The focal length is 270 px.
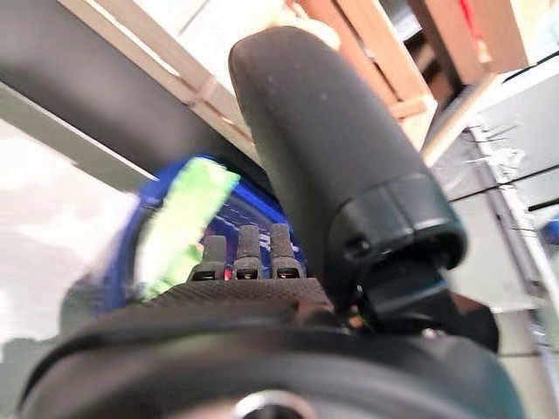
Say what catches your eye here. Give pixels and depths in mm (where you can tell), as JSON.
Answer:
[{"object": "green vegetable", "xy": [179, 223]}, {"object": "basket", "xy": [132, 236], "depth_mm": 318}]

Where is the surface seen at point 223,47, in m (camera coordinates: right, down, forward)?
(-0.089, -0.260, 0.439)

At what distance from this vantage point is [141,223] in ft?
1.080

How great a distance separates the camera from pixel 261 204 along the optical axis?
0.512m

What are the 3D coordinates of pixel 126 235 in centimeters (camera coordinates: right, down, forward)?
(-18.2, 3.8, 31.9)

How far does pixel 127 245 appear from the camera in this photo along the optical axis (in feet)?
1.024

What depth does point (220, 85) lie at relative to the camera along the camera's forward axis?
33.5 cm

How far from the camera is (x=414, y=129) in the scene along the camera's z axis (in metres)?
0.587

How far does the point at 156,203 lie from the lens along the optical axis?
0.348 metres

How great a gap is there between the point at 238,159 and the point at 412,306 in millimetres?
444

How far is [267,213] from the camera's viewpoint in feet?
1.728

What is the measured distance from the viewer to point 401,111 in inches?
24.72
